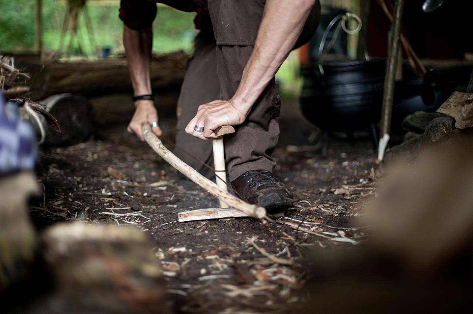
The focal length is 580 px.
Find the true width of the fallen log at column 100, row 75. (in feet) 0.7 ft
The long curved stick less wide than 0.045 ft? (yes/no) no
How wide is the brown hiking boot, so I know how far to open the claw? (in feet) 0.4 ft
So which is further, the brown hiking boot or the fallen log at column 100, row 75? the fallen log
